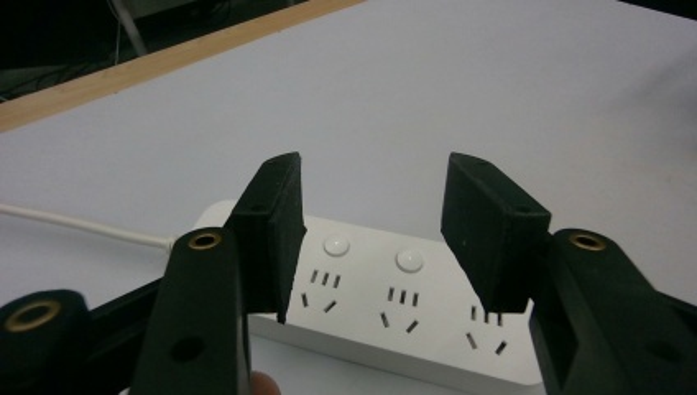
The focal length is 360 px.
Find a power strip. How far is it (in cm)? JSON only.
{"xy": [385, 311], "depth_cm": 18.3}
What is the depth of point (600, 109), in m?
0.339
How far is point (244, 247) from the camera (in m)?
0.081
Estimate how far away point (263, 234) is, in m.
0.080
